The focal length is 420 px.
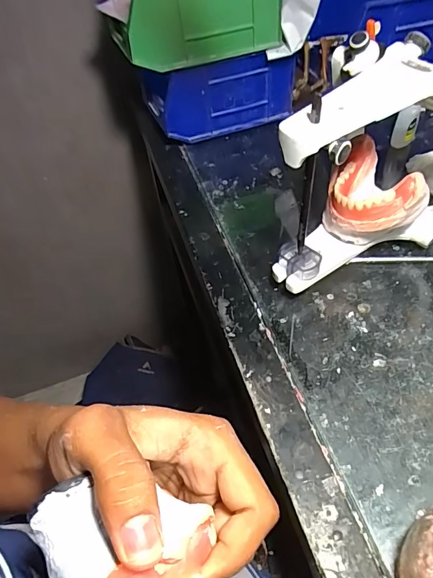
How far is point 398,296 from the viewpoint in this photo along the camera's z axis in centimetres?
35.0

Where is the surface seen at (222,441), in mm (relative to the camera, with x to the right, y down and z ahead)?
(4, 77, 205)

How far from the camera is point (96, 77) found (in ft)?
2.113

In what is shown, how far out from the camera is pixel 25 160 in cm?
74.5

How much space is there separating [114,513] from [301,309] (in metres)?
0.234

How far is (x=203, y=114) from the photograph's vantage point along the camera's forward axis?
499mm

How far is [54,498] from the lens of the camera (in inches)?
6.96

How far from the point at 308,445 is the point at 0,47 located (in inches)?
24.38

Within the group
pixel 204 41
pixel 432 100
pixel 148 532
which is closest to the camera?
pixel 148 532

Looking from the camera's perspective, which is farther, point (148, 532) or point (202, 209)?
point (202, 209)

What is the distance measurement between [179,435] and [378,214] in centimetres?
23.2

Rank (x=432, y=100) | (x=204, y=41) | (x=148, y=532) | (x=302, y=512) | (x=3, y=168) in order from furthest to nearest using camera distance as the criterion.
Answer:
(x=3, y=168)
(x=204, y=41)
(x=432, y=100)
(x=302, y=512)
(x=148, y=532)

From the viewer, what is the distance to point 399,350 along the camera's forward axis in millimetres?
315

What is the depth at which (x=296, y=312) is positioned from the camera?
0.351m

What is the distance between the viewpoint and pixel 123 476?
16.2 centimetres

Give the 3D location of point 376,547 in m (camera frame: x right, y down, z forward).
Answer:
(0.097, 0.156, 0.236)

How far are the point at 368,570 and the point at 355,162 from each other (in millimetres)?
295

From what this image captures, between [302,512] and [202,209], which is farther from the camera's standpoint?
[202,209]

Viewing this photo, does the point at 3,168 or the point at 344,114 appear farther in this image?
the point at 3,168

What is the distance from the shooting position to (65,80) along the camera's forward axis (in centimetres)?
64.2

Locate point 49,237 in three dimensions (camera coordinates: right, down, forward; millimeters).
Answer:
(-330, -98, 885)

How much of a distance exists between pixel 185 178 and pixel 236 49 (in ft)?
0.462

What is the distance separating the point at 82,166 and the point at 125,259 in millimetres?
235
